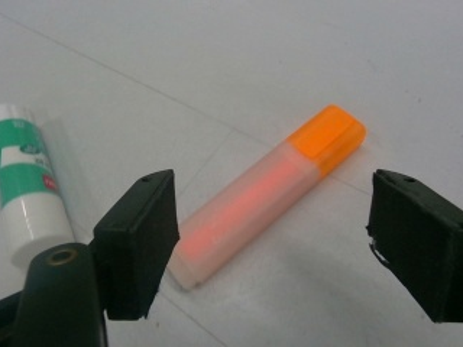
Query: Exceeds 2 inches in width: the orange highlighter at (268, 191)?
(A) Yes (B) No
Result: B
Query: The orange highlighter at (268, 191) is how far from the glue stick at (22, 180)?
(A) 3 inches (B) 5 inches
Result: B
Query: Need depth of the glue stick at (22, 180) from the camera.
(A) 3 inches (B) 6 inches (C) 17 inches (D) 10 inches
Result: B
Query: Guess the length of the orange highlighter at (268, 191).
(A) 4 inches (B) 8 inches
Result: A
